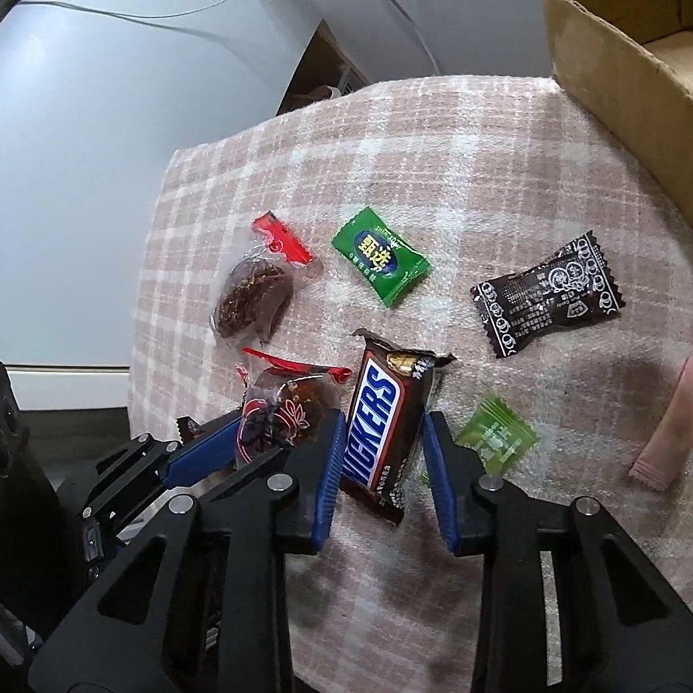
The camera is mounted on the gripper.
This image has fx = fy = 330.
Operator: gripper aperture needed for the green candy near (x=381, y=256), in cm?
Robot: 2.2cm or so.
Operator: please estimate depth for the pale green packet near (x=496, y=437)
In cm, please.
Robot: 10.6cm, roughly.
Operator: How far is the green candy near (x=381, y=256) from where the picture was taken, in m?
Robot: Around 0.131m.
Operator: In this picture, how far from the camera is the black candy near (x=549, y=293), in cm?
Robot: Looks like 9.7cm.
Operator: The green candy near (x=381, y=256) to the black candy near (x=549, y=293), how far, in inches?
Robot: It's about 2.6in.
